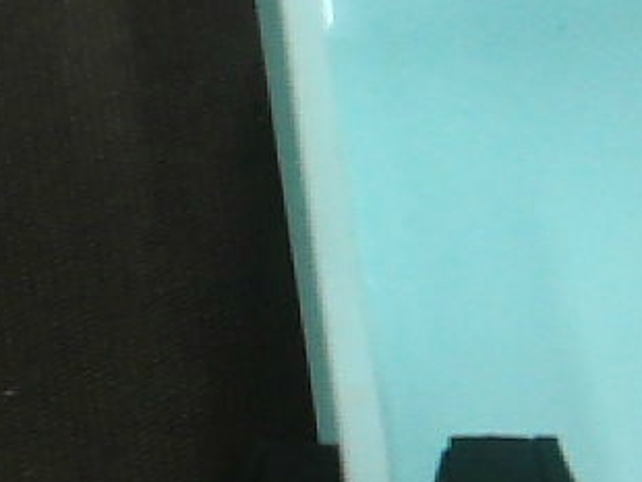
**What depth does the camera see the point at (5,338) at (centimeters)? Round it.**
23 centimeters from the camera.

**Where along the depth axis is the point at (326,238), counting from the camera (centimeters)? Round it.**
Around 12 centimeters.

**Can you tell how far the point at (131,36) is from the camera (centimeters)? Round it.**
It's 24 centimeters away.

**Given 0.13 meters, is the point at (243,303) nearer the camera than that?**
No.

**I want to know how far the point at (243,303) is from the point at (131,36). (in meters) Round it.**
It comes to 0.07 meters.

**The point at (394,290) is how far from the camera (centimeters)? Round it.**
That's 21 centimeters.

